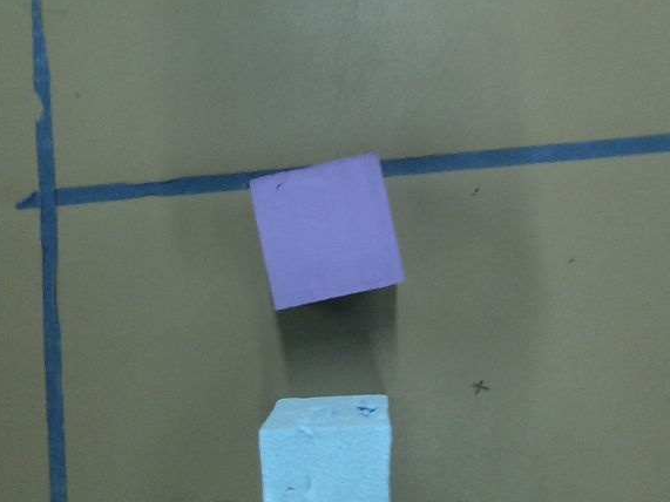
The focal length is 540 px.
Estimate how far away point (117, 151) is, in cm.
30.5
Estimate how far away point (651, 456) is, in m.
0.29
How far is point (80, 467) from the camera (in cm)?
29.6
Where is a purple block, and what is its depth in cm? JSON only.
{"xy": [329, 241], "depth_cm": 24.1}
